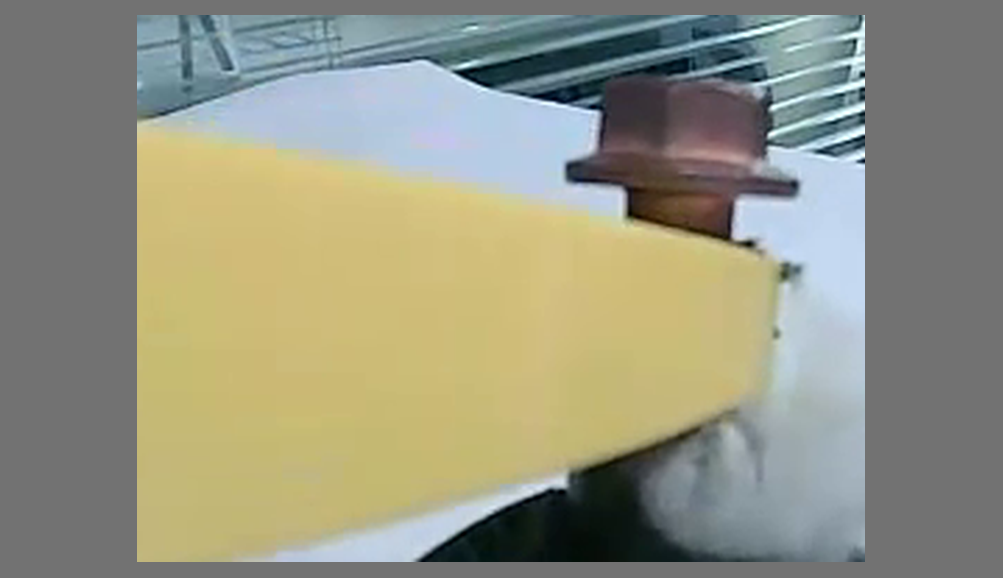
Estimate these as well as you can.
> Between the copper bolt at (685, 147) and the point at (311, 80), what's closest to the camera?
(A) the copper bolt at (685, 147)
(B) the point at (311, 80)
(A) the copper bolt at (685, 147)
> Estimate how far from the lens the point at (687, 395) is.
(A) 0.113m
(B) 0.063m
(A) 0.113m
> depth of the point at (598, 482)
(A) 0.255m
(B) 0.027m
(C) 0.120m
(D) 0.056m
(C) 0.120m
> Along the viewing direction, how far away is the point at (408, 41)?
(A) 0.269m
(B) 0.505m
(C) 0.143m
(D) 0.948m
(D) 0.948m
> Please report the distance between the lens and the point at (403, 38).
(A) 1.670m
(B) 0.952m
(B) 0.952m
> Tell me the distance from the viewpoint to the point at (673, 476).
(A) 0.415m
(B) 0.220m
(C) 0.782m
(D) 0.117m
(D) 0.117m
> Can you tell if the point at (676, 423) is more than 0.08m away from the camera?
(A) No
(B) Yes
(B) Yes
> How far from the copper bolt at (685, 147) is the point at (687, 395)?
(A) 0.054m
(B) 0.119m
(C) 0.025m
(C) 0.025m
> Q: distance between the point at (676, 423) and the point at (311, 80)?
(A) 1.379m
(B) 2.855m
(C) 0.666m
(C) 0.666m
